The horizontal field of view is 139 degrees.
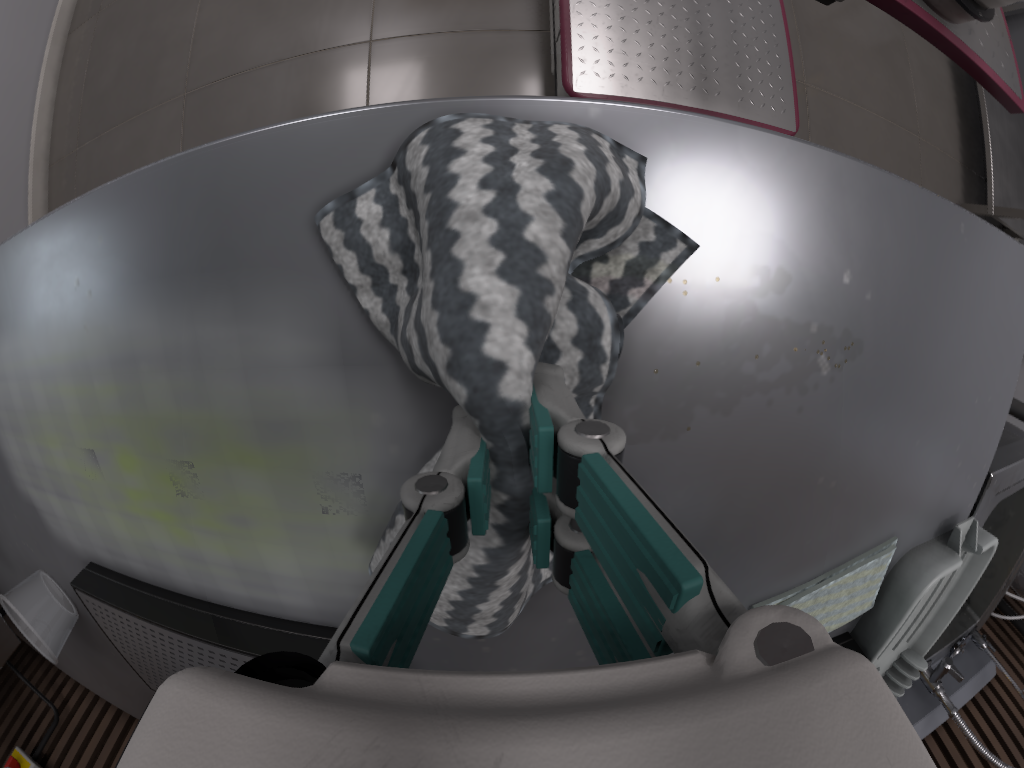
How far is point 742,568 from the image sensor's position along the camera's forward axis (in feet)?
0.721

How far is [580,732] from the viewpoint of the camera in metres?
0.027

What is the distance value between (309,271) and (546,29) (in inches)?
40.93

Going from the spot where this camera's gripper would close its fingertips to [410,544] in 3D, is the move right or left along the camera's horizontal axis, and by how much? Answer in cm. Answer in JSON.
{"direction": "left", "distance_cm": 1.8}

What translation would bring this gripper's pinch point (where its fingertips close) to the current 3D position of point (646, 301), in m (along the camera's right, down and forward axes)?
(0.054, -0.052, 0.029)

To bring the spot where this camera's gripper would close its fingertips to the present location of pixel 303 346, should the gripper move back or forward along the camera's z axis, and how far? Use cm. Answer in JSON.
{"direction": "forward", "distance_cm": 3.8}

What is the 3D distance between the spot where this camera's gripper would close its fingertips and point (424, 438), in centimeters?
6.6

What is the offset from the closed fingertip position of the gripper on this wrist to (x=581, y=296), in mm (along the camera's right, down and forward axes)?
(25, -50, 12)

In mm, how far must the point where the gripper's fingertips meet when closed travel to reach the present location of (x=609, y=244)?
80

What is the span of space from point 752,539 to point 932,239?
0.218 meters

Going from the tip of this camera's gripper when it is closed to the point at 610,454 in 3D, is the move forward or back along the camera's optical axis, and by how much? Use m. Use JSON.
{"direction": "back", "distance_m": 0.048}

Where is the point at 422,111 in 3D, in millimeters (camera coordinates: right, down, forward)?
(-35, -105, 137)

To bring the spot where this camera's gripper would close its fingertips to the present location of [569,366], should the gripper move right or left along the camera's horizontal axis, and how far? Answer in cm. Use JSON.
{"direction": "right", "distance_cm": 2.1}

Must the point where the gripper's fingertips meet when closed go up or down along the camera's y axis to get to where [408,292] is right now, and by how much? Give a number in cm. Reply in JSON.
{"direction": "up", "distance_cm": 5.2}

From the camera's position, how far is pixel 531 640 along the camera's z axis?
0.233 meters

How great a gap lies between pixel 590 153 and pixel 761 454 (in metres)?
0.169

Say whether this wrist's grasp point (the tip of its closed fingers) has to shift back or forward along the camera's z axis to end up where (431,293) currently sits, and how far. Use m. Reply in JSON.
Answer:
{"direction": "back", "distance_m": 0.018}

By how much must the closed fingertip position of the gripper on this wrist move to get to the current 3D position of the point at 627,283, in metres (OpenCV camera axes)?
(0.046, -0.059, 0.026)

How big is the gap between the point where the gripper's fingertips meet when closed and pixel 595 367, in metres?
0.044

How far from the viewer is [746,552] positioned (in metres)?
0.215
